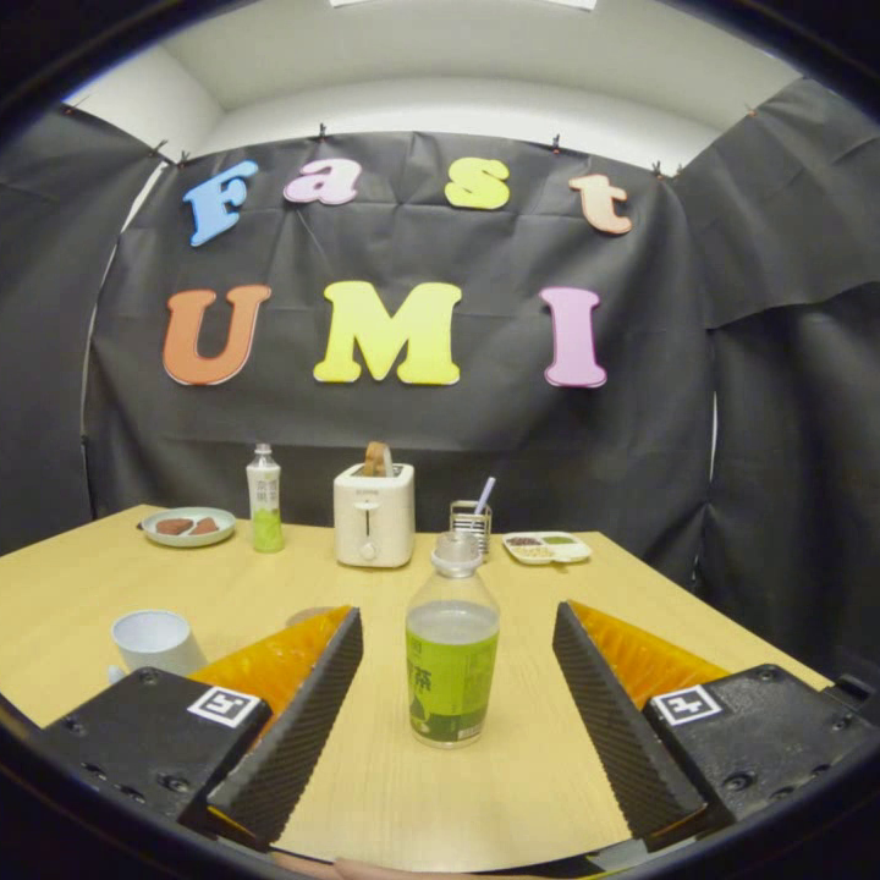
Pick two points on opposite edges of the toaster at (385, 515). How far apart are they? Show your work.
Actual size ≈ 13.1 cm
Edge pixels: (334, 515), (414, 515)
Size in pixels = 414 - 334 = 80 px
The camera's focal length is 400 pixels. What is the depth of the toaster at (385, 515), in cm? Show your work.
Distance = focal length * actual size / size in pixels = 400 * 13.1 / 80 = 65.5 cm
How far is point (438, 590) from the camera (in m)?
0.213
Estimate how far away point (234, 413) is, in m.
0.847
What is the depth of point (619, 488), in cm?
94.5
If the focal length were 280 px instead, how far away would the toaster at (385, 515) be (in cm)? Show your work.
Distance = focal length * actual size / size in pixels = 280 * 13.1 / 80 = 45.9 cm
